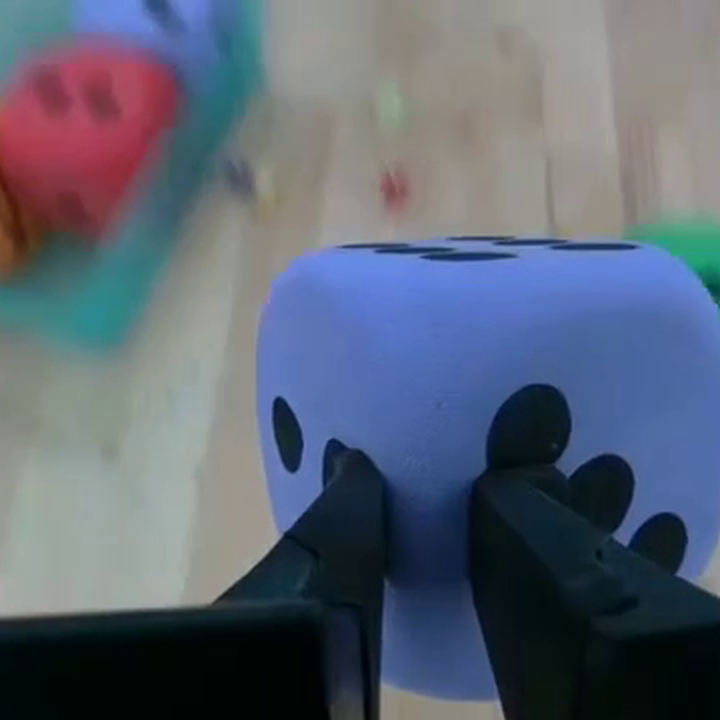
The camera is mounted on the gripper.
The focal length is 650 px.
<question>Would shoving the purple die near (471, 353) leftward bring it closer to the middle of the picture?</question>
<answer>yes</answer>
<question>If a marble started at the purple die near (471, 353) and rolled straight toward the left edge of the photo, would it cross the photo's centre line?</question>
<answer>yes</answer>
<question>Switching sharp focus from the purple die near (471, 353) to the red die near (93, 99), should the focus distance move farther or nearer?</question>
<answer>farther</answer>
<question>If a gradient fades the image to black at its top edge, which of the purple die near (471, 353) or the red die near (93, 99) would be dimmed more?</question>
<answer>the red die</answer>
